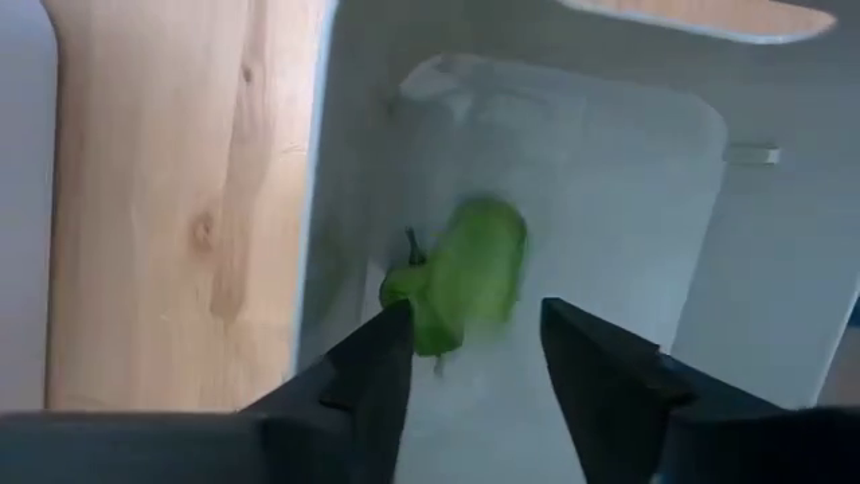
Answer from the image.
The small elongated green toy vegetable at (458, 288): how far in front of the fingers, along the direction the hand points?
Approx. 3.8 centimetres.
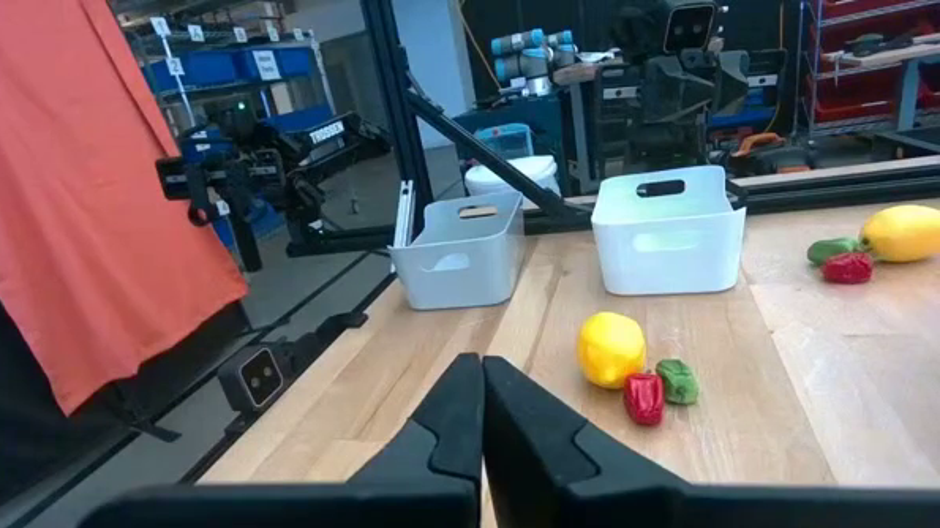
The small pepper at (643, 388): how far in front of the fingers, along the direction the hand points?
Approx. 20.6 centimetres.
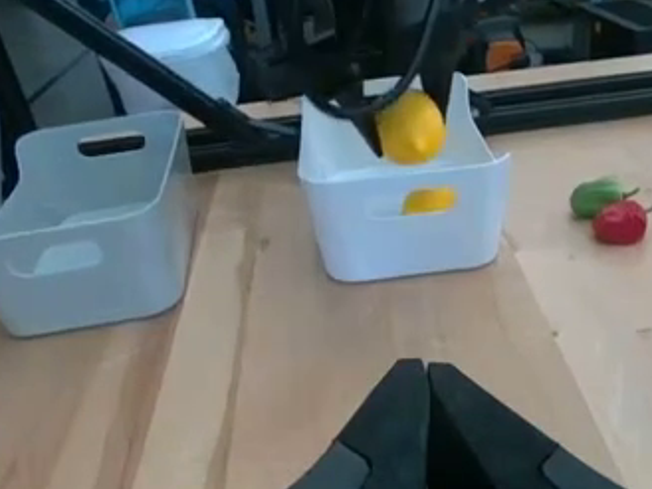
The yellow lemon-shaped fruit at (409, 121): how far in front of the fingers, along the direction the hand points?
Approx. 35.0 centimetres.
